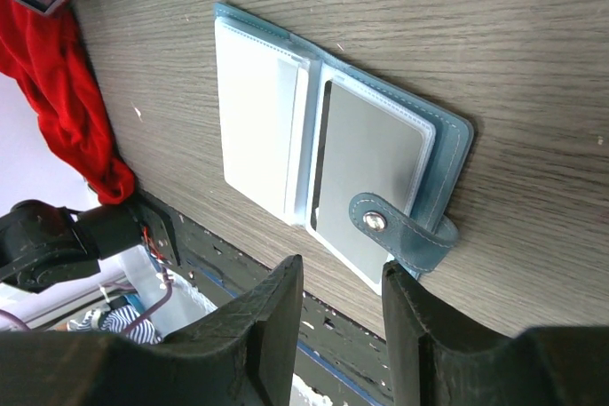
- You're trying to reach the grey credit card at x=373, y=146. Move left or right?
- right
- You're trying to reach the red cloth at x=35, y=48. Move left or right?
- left
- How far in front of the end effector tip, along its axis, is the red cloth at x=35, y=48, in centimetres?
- 28.7cm
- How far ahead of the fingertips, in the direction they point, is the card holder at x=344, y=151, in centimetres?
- 5.1cm
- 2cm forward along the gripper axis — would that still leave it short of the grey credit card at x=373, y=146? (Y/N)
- Y
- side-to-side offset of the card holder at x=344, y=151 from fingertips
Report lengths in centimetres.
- 0.1cm right
